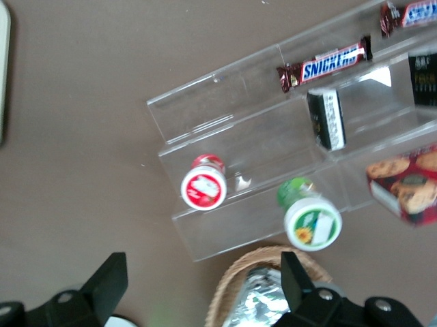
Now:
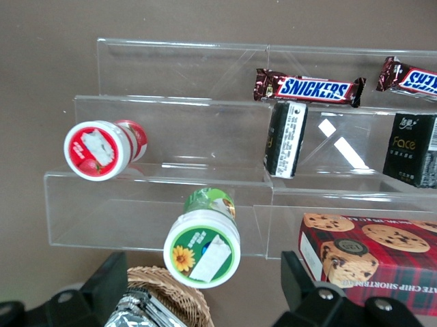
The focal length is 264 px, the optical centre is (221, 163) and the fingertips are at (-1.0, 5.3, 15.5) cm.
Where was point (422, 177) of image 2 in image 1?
out of view
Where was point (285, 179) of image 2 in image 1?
[341, 149]
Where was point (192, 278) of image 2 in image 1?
[313, 244]
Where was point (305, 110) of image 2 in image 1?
[336, 94]
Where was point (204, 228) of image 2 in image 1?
[309, 212]
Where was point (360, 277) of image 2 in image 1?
[428, 200]
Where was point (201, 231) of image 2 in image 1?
[308, 214]
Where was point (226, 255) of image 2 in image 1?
[331, 222]
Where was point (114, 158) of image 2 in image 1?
[219, 188]
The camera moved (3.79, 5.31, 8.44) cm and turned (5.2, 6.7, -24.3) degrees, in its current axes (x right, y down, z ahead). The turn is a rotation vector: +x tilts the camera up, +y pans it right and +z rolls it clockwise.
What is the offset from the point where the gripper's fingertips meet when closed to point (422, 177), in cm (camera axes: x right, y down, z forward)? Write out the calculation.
Same point in image 1: out of view, so can't triangulate
Estimated depth ≈ 25.7 cm
Right of the camera ≈ 19.8 cm
Down from the camera ≈ 1.3 cm
From the fingertips = (right, down, depth) - fingertips = (19.8, 1.3, 25.7) - (-1.0, 5.3, 15.5) = (20.8, -4.0, 10.2) cm
Would the fingertips close on that exact spot? no
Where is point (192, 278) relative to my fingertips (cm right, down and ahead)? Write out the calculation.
Same point in image 1: (313, 244)
Lens distortion: small
Corrected for the turn = (313, 244) rotated by (-5.2, -6.7, 24.3) degrees = (237, 293)
Parallax in x = 237 - 192 = 45 px
Pixels from centre = 237 - 221 = 16 px
Depth = (focal length × move right - pixels from centre × move ahead) / parallax = (264 × 3.79 - 16 × 8.44) / 45 = (1000.56 - 135.04) / 45 = 865.52 / 45 = 19.2 cm
Right of the camera = (x - centre x) × depth / focal length = (192 - 221) × 19.2 / 264 = -2.1 cm
Down from the camera = (y - centre y) × depth / focal length = (278 - 163) × 19.2 / 264 = 8.4 cm
From the fingertips = (right, down, depth) - fingertips = (-2.1, 8.4, 19.2) - (-1.0, 5.3, 15.5) = (-1.1, 3.1, 3.7) cm
Would the fingertips close on that exact spot? no
